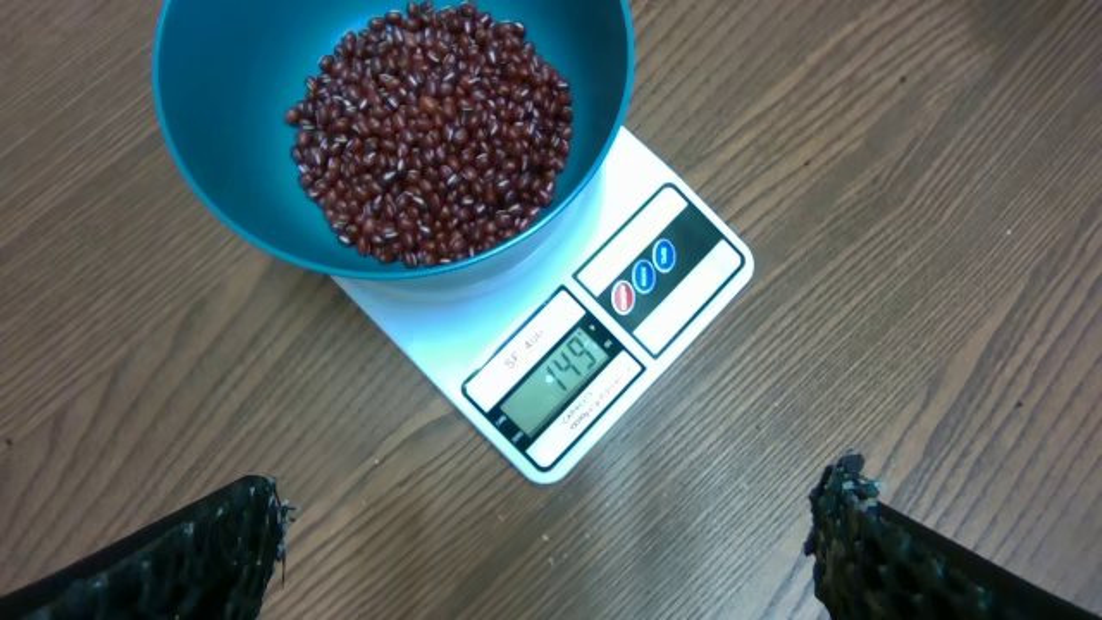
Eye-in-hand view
Guess the length of the display located at x=575, y=360. Reply in plain English.
I'd put the display located at x=575, y=360 at 5.1 cm.
need distance the display located at x=575, y=360 to the blue bowl located at x=238, y=49
Reply in plain English.
roughly 19.3 cm
Find the true width of the display located at x=575, y=360. Reply in plain English.
Looks like 2.1 cm.
How far away from the viewer does the white scale sit? Reply in plain English.
Around 25.9 cm.
